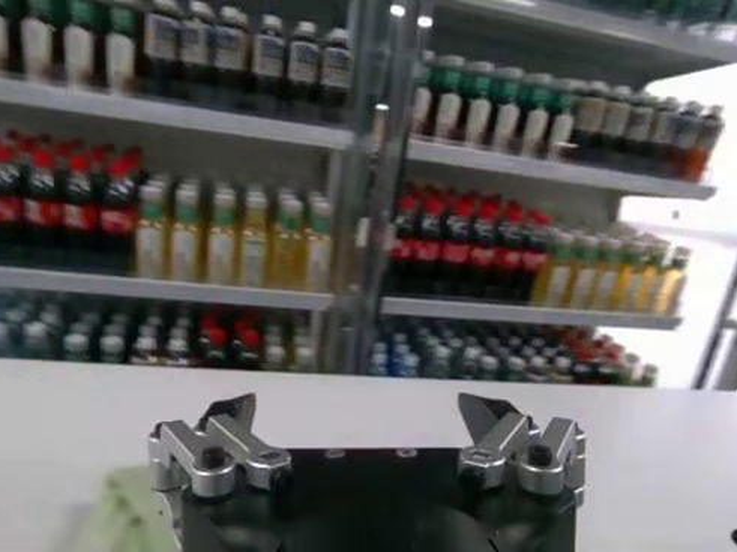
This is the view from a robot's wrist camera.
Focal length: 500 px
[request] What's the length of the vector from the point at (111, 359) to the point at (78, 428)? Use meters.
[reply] About 0.690m
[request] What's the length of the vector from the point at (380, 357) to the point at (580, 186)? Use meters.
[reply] About 0.902m
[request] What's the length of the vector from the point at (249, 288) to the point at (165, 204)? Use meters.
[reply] About 0.251m
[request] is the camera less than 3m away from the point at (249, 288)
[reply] Yes
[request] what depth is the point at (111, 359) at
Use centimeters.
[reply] About 103.4cm
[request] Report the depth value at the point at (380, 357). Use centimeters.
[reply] About 121.7cm
